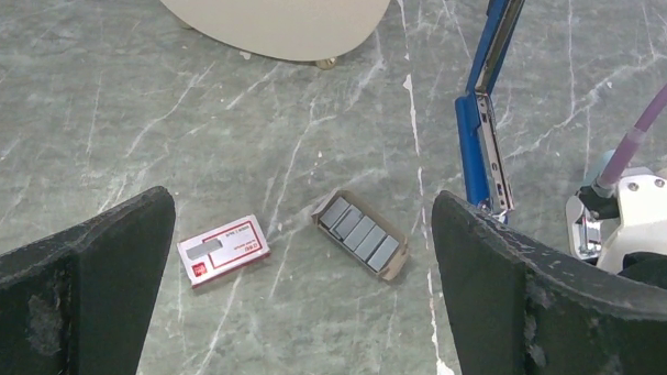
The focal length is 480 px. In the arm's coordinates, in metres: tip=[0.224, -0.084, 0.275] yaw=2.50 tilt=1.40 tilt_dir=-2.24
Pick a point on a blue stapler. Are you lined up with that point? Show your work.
Blue stapler: pixel (481, 160)
Going straight down, the gripper lands at: (248, 324)
Offset right in the image ≈ 0.214 m
Offset up in the image ≈ 0.160 m
Image right, in the arm's axes = (cos(yaw), sin(yaw)) = (cos(2.50), sin(2.50)) = (-0.801, 0.598)
Image up, in the arm's axes = (-sin(yaw), cos(yaw)) = (-0.598, -0.801)
Move = offset right × image right + offset up × image up = 0.214 × (-0.801, 0.598) + 0.160 × (-0.598, -0.801) = (-0.267, 0.000) m
Goal = tip + move = (0.224, -0.084) + (-0.267, 0.000) = (-0.043, -0.084) m
Distance to move = √((-0.267)² + 0.000²) = 0.267 m
Lined up (within 0.02 m)? 0.267 ≥ 0.02, so no
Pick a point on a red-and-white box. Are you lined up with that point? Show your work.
Red-and-white box: pixel (226, 247)
Going straight down, the gripper lands at: (248, 324)
Offset right in the image ≈ -0.023 m
Offset up in the image ≈ 0.056 m
Image right, in the arm's axes = (cos(yaw), sin(yaw)) = (cos(2.50), sin(2.50)) = (-0.801, 0.598)
Image up, in the arm's axes = (-sin(yaw), cos(yaw)) = (-0.598, -0.801)
Move = offset right × image right + offset up × image up = -0.023 × (-0.801, 0.598) + 0.056 × (-0.598, -0.801) = (-0.015, -0.059) m
Goal = tip + move = (0.224, -0.084) + (-0.015, -0.059) = (0.209, -0.143) m
Distance to move = √((-0.015)² + (-0.059)²) = 0.061 m
Lined up (within 0.02 m)? 0.061 ≥ 0.02, so no
